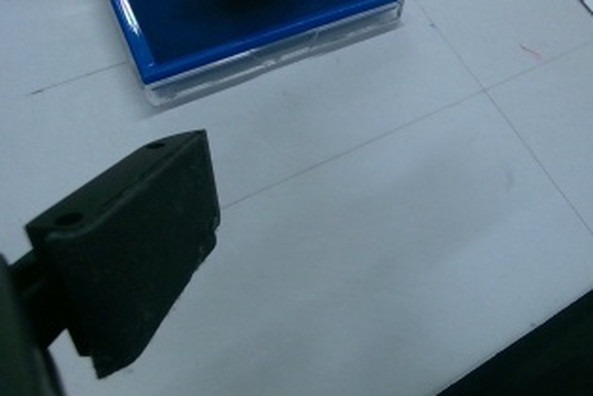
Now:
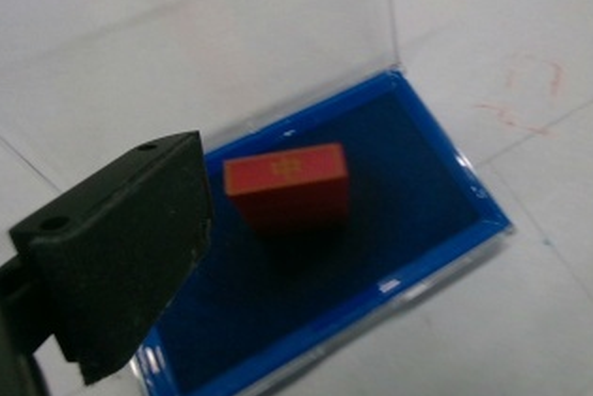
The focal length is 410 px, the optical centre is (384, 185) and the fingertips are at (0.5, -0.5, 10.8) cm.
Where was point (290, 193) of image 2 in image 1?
out of view
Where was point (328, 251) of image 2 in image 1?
out of view
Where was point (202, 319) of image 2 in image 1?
[173, 25]
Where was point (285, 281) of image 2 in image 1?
[234, 13]
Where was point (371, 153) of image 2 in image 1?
out of view
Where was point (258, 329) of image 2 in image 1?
[213, 34]
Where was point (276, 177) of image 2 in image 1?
out of view
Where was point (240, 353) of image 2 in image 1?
[199, 45]
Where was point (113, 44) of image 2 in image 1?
out of view
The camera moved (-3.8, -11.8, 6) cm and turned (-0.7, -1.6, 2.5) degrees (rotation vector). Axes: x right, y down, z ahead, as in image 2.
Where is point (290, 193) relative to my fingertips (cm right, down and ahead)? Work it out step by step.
Match in image 1: out of view, so can't triangulate
Depth by eye ≈ 12.0 cm
Right of the camera = (x − centre x) × depth ÷ focal length = (290 − 384) × 12.0 ÷ 410 = -2.8 cm
Down from the camera = (y − centre y) × depth ÷ focal length = (193 − 185) × 12.0 ÷ 410 = 0.2 cm
From the fingertips = (right, down, depth) − fingertips = (-2.8, 0.2, 12.0) − (0.5, -0.5, 10.8) = (-3.3, 0.7, 1.2) cm
Between the fingers? maybe
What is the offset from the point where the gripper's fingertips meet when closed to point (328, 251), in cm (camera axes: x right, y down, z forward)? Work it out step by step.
Match in image 1: out of view, so can't triangulate
Depth by eye ≈ 14.8 cm
Right of the camera = (x − centre x) × depth ÷ focal length = (328 − 384) × 14.8 ÷ 410 = -2.0 cm
Down from the camera = (y − centre y) × depth ÷ focal length = (251 − 185) × 14.8 ÷ 410 = 2.4 cm
From the fingertips = (right, down, depth) − fingertips = (-2.0, 2.4, 14.8) − (0.5, -0.5, 10.8) = (-2.5, 2.9, 4.0) cm
Between the fingers? no
